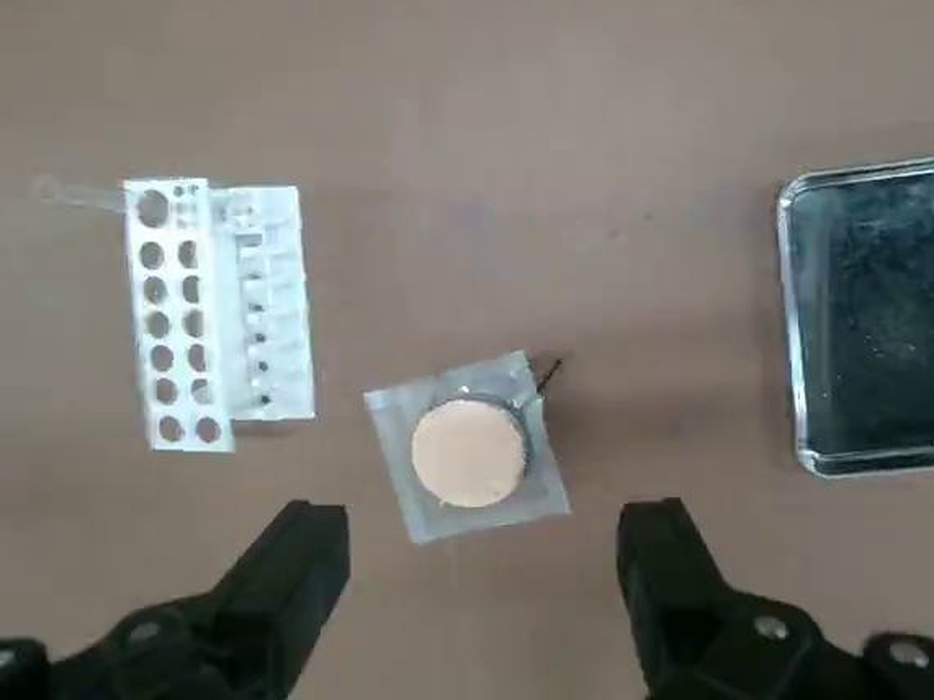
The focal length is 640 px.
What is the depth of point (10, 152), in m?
0.611
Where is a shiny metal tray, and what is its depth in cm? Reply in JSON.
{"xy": [915, 316], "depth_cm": 54.1}
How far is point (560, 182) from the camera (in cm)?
55.8
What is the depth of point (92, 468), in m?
0.645
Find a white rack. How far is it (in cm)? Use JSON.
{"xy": [211, 316], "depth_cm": 50.8}
